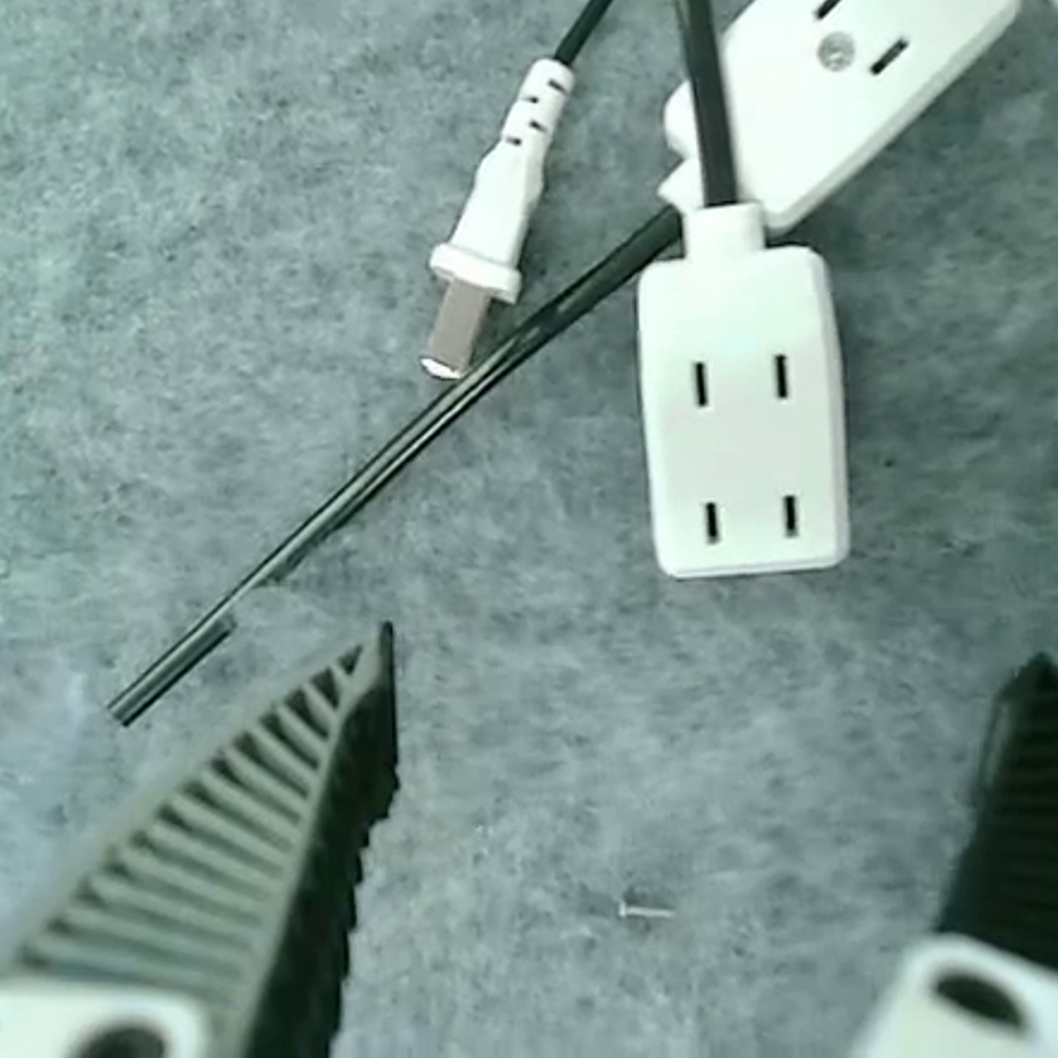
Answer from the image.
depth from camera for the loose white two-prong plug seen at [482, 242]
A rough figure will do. Close to 175 mm.
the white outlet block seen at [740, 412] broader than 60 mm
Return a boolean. False
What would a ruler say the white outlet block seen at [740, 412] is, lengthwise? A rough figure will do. Looks like 55 mm.
